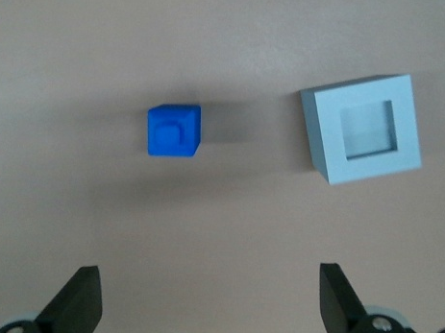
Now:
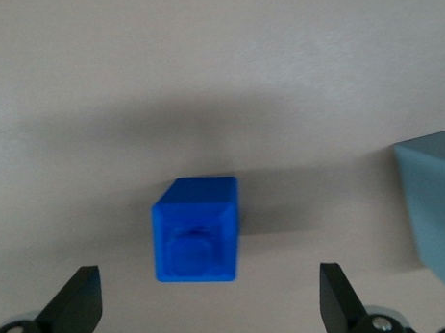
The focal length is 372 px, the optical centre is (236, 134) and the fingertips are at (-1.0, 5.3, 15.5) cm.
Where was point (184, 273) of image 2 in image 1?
[164, 150]
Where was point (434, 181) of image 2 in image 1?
[311, 107]
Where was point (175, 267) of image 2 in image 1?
[158, 145]
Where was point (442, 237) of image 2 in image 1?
[315, 141]
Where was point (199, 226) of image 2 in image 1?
[175, 122]
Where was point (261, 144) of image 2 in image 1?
[217, 86]
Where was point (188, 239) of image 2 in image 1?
[167, 127]
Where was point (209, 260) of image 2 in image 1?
[179, 141]
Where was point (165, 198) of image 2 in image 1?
[154, 109]
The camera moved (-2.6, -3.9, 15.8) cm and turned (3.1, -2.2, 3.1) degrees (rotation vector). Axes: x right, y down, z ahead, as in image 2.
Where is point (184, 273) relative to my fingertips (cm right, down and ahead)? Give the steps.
Match in image 1: (164, 150)
Lens distortion: small
With the camera's turn undone = (164, 150) rotated by (-3.1, 2.2, -3.1) degrees = (180, 174)
Shift in y = 174 - 273 = -99 px
Pixels from centre = 174 - 134 = 40 px
Depth = (focal length × move down - pixels from centre × move ahead) / shift = (372 × (-3.9) - 40 × 15.8) / (-99) = (-1450.8 - 632) / (-99) = -2082.8 / (-99) = 21.0 cm
Right of the camera = (x - centre x) × depth / focal length = (184 - 236) × 21.0 / 372 = -2.9 cm
Down from the camera = (y - centre y) × depth / focal length = (273 - 134) × 21.0 / 372 = 7.8 cm
Offset = (right, down, depth) - fingertips = (-2.9, 7.8, 21.0) - (-1.0, 5.3, 15.5) = (-1.9, 2.5, 5.5) cm
Between the fingers? no
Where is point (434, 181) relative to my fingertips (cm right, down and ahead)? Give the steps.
Match in image 1: (311, 107)
Lens distortion: small
With the camera's turn undone = (311, 107) rotated by (-3.1, 2.2, -3.1) degrees = (325, 123)
Shift in x = 325 - 434 = -109 px
Pixels from centre = 325 - 236 = 89 px
Depth = (focal length × move right - pixels from centre × move ahead) / shift = (372 × (-2.6) - 89 × 15.8) / (-109) = (-967.2 - 1406.2) / (-109) = -2373.4 / (-109) = 21.8 cm
Right of the camera = (x - centre x) × depth / focal length = (434 - 236) × 21.8 / 372 = 11.6 cm
Down from the camera = (y - centre y) × depth / focal length = (181 - 134) × 21.8 / 372 = 2.8 cm
Offset = (right, down, depth) - fingertips = (11.6, 2.8, 21.8) - (-1.0, 5.3, 15.5) = (12.6, -2.5, 6.3) cm
Between the fingers? no
